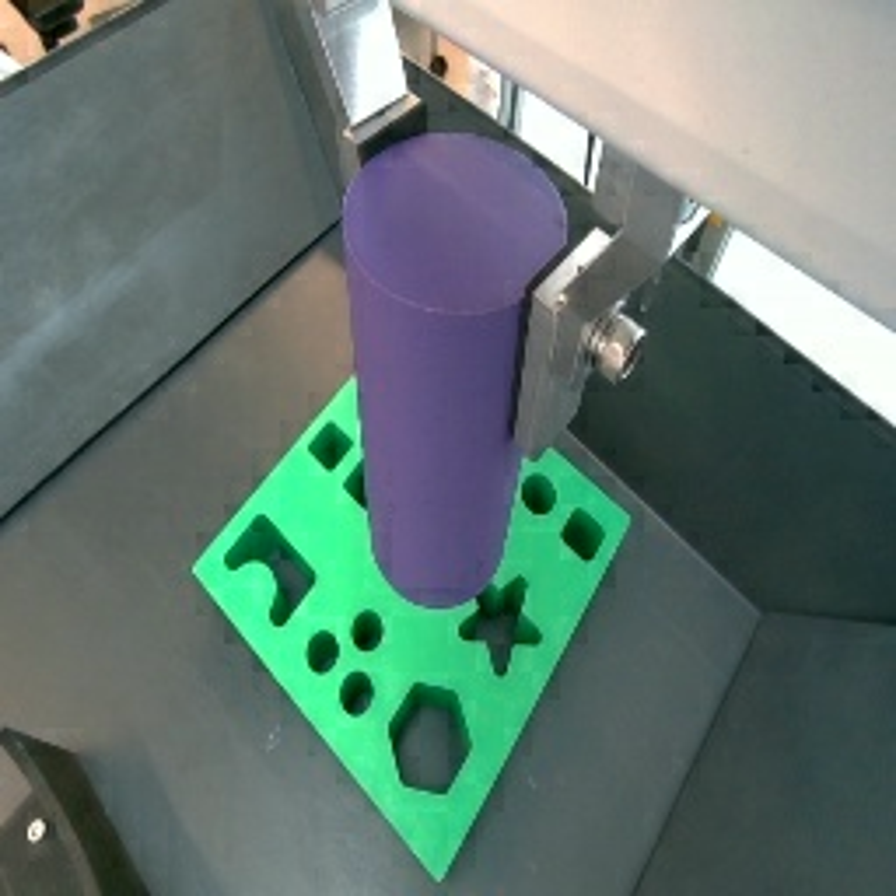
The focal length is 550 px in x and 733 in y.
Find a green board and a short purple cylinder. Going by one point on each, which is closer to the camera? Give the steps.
Green board: at (379, 673), depth ≈ 36.0 cm
Short purple cylinder: at (446, 236), depth ≈ 11.8 cm
Comparison: 11.8 < 36.0
Answer: short purple cylinder
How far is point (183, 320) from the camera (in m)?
0.513
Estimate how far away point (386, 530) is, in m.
0.165
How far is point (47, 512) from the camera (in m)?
0.456
